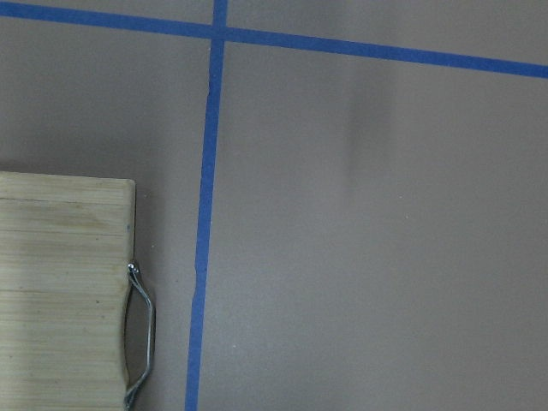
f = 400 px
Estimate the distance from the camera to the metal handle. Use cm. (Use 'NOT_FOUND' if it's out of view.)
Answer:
I'd say 31.4 cm.
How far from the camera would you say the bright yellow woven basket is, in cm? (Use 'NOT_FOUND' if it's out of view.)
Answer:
NOT_FOUND
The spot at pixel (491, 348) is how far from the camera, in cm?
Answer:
It's about 34.7 cm away.
